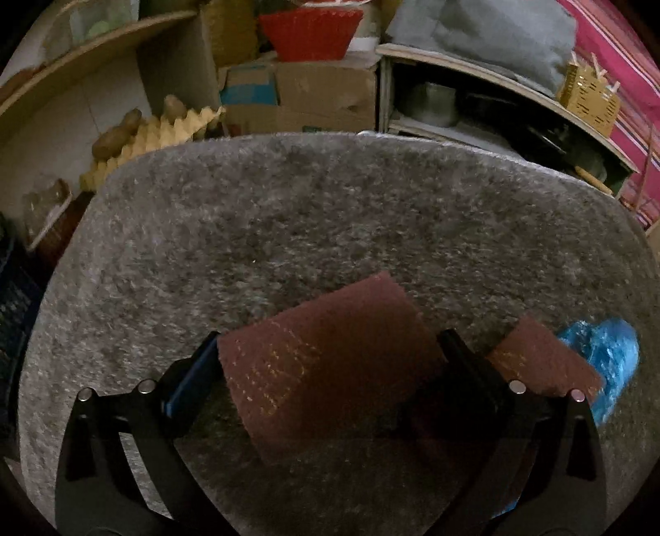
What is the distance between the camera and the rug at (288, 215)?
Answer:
Maybe 146 millimeters.
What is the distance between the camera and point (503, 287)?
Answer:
Maybe 118 millimeters.
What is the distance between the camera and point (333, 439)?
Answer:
Maybe 81 millimeters.
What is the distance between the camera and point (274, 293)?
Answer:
Maybe 120 millimeters.
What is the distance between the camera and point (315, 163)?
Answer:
Maybe 169 millimeters.
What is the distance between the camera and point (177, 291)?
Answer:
Maybe 120 millimeters.
